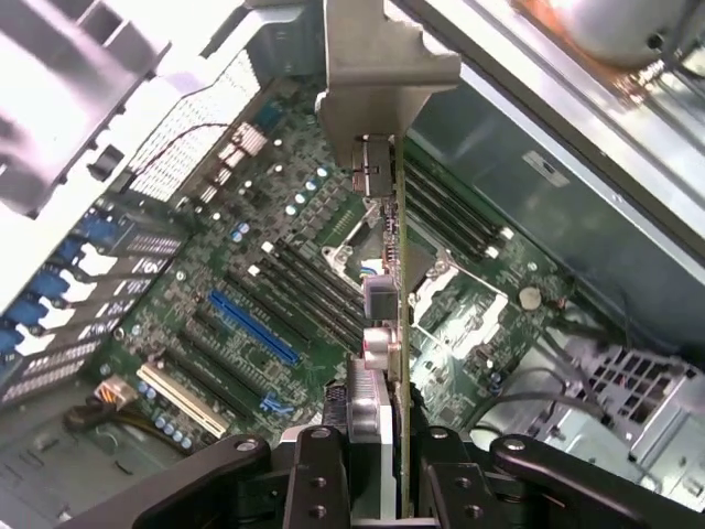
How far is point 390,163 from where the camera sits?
0.393 ft

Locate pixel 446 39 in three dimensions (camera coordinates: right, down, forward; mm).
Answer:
(49, -118, 221)

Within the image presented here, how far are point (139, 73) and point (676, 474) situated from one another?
0.53 m

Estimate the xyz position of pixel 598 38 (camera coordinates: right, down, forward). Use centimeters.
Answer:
(22.6, -21.2, 39.2)

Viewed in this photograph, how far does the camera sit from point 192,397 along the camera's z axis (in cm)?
35.7

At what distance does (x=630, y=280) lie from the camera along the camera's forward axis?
11.89 inches

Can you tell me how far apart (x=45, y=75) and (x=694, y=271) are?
0.50 metres

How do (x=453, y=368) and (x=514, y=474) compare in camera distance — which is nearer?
(x=514, y=474)

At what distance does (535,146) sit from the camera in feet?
0.76

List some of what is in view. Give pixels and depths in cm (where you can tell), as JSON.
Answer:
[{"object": "gpu", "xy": [398, 276]}, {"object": "motherboard", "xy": [275, 252], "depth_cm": 36.0}]

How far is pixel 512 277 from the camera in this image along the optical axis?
37.4cm

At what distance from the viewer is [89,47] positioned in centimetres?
37.2

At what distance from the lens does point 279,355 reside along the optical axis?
0.36m

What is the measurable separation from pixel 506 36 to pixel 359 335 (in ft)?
1.01

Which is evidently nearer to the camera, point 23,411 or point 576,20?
point 23,411

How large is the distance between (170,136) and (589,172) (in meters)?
0.24

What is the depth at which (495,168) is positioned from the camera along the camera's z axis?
0.30 m

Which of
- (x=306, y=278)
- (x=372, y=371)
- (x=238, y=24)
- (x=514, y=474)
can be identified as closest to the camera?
(x=514, y=474)
